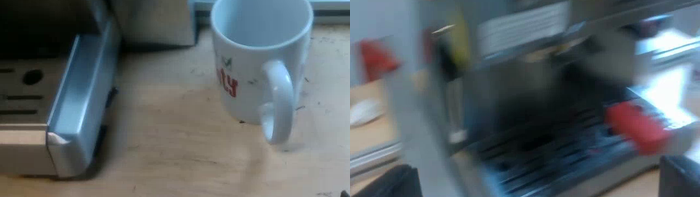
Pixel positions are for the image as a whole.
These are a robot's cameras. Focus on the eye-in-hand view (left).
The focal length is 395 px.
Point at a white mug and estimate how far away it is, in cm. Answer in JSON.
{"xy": [257, 55], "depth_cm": 30.5}
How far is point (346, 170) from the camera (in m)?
0.347
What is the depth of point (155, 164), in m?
0.367
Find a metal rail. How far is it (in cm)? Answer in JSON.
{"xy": [342, 2], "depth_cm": 42.5}
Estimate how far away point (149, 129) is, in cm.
39.0
